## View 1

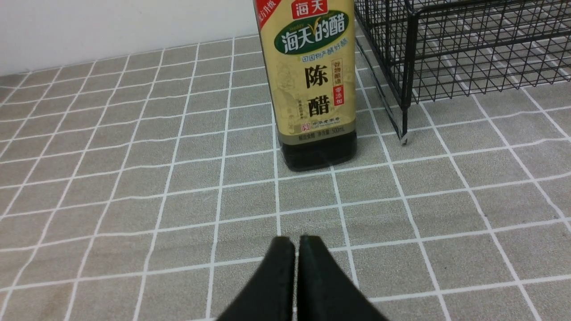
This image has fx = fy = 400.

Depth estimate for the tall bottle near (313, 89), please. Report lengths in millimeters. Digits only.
287

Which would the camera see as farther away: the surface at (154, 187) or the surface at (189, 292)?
surface at (154, 187)

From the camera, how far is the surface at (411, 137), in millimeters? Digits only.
364

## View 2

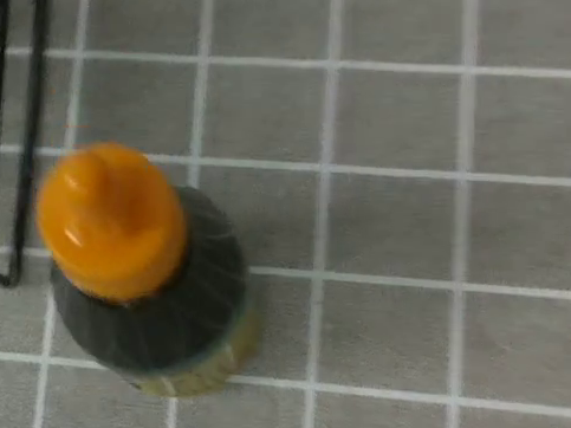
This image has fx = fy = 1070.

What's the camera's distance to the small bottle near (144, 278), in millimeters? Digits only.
236

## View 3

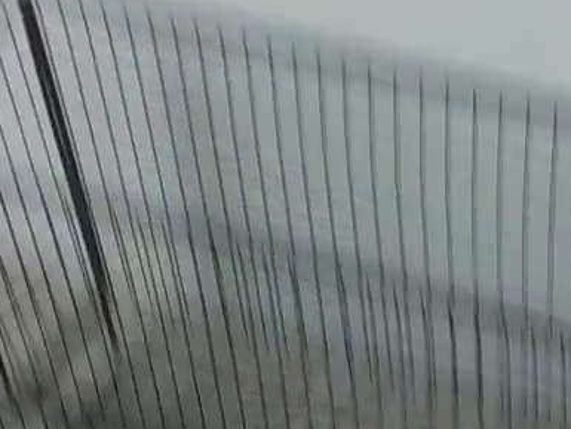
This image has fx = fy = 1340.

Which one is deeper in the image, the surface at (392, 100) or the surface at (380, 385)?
surface at (380, 385)

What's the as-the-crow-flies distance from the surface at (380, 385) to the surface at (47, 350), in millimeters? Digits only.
222

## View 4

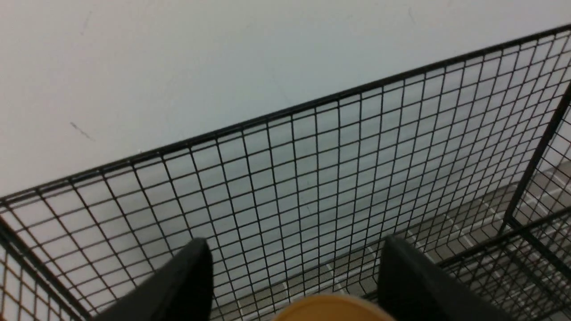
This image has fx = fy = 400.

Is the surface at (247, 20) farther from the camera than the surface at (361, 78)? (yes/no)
No

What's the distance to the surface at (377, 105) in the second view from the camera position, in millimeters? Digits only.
403

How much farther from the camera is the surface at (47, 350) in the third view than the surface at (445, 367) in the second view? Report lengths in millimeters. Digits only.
515

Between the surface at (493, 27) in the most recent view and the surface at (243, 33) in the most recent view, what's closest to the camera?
surface at (243, 33) in the most recent view

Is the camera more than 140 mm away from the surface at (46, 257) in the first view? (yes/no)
Yes

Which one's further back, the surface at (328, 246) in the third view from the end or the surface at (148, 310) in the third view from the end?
surface at (328, 246) in the third view from the end

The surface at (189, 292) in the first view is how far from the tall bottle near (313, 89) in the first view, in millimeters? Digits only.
166

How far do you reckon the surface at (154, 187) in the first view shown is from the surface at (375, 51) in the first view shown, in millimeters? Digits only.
272

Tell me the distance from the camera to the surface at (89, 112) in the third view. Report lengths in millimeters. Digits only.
817

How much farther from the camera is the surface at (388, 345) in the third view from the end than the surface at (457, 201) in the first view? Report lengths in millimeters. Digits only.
77

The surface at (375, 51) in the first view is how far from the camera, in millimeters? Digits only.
444

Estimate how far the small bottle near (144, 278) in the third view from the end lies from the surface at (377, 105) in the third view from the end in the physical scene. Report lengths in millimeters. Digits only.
186

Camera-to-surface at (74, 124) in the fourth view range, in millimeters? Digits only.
417

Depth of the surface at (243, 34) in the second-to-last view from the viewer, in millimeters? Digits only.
721

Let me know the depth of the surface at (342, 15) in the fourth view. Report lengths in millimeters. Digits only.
464

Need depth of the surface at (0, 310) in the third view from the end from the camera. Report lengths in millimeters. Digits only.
384

